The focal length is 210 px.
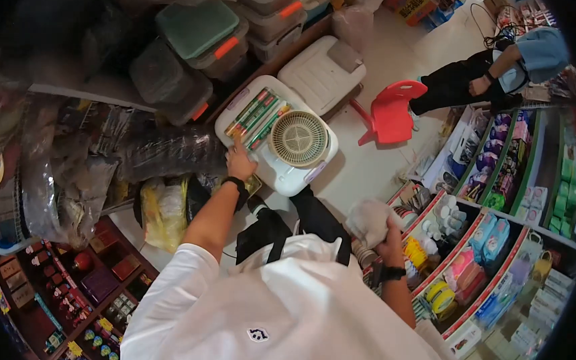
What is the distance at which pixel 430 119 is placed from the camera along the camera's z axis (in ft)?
4.445

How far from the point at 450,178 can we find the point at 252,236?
1.318 metres

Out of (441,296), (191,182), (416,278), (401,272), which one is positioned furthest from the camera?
(191,182)

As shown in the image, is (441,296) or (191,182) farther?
(191,182)

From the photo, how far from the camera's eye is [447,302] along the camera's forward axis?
0.554m

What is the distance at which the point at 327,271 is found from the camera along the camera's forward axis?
368 millimetres

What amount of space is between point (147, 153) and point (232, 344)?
753 mm

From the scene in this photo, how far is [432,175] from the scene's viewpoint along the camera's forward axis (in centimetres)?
115.7

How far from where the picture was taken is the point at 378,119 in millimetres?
1051

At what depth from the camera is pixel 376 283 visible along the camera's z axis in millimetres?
448

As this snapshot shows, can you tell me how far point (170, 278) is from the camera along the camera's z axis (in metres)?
0.244

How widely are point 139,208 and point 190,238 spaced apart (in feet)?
3.022

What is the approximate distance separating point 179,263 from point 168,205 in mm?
680

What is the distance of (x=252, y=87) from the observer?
2.595 feet

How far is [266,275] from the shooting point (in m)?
0.394

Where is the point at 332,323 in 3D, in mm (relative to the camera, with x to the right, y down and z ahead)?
(66, 206, 238)

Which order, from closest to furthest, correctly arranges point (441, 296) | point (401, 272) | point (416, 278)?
point (401, 272) < point (441, 296) < point (416, 278)

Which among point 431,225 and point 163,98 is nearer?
point 163,98

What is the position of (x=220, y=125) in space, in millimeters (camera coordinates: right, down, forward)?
(-281, -226, 805)

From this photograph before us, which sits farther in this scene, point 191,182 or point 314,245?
point 191,182

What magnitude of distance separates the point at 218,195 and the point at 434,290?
912 mm

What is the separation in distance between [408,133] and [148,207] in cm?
147.7

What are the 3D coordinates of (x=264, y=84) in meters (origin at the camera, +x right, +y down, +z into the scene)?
(-0.093, -0.392, 0.774)
